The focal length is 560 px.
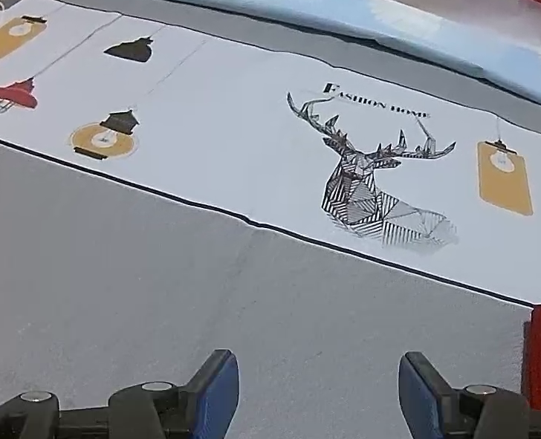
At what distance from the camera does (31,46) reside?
617 millimetres

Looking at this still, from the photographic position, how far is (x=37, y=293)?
0.361m

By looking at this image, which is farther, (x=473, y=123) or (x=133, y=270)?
(x=473, y=123)

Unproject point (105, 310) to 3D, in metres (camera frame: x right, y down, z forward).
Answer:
(-0.113, 0.061, 0.362)

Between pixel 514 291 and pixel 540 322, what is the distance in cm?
4.1

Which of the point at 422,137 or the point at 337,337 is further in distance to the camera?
the point at 422,137

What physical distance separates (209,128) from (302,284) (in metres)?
0.209

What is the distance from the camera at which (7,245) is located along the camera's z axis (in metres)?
0.387

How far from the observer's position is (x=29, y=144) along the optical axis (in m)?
0.478

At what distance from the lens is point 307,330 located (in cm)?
37.6

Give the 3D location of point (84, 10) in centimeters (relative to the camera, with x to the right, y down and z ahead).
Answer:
(-26.8, -29.5, 71.5)

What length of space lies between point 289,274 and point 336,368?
0.086 m

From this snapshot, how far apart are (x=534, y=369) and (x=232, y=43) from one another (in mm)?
535

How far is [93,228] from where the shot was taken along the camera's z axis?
41.7 centimetres

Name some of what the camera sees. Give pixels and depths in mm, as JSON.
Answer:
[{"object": "light blue folded sheet", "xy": [412, 24], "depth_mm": 782}]

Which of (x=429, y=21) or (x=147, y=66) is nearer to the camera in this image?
(x=147, y=66)

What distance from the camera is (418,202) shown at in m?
0.504

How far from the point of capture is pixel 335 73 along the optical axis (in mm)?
674
